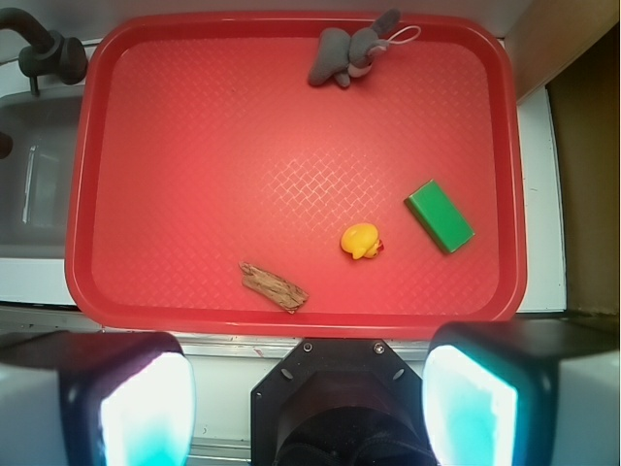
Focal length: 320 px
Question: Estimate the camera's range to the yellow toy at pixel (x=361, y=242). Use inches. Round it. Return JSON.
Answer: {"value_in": 11}

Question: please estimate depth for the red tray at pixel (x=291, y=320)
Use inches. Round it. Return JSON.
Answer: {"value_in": 11}

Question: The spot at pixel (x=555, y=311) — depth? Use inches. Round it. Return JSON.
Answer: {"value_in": 12}

